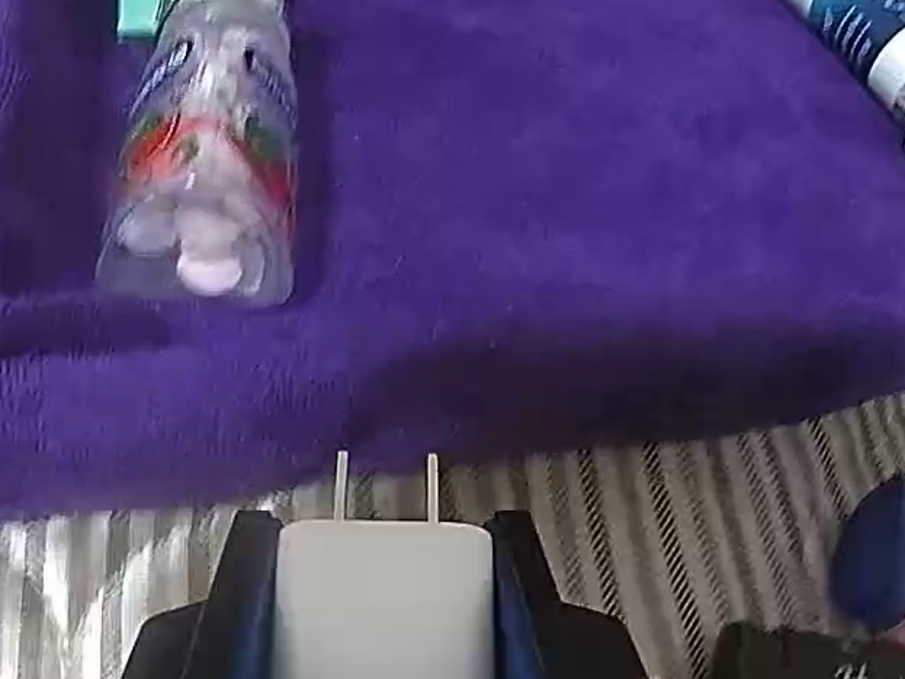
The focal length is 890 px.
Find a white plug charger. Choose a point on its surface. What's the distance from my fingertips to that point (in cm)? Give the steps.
Where the fingertips would meet: at (379, 542), depth ≈ 13.1 cm
White plug charger: at (381, 609), depth ≈ 10.0 cm
Forward = object depth − fingertip depth = 10.0 − 13.1 = -3.1 cm
Right of the fingertips ≈ 0.0 cm
Down from the fingertips ≈ 0.0 cm
Straight-line distance = √(forward² + right² + down²) = √((-3.1)² + 0.0² + 0.0²) = 3.1 cm
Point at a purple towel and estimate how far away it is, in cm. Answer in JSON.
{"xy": [599, 197], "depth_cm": 22.4}
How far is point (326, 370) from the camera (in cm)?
14.4
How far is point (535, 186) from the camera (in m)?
0.222
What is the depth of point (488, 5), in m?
0.266
